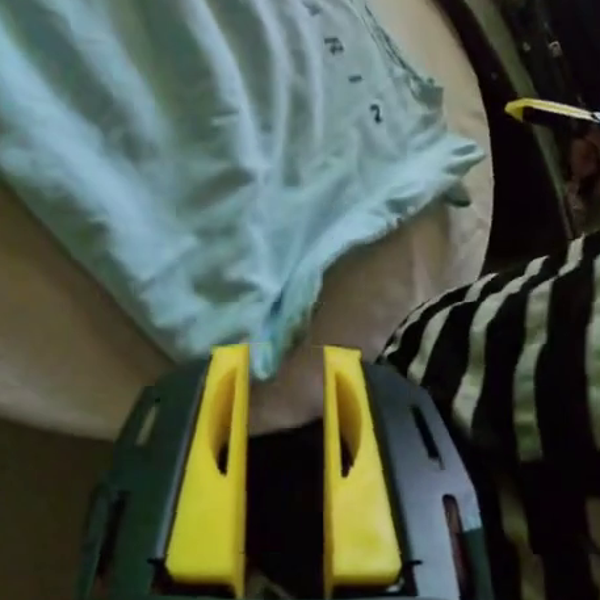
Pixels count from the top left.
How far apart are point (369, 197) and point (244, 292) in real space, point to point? 5.4in.
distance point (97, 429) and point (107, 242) 3.5in.
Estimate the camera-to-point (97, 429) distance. 6.1in.
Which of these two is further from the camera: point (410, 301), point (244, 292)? Point (410, 301).
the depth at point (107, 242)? 6.0in.
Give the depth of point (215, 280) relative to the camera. 7.4in.
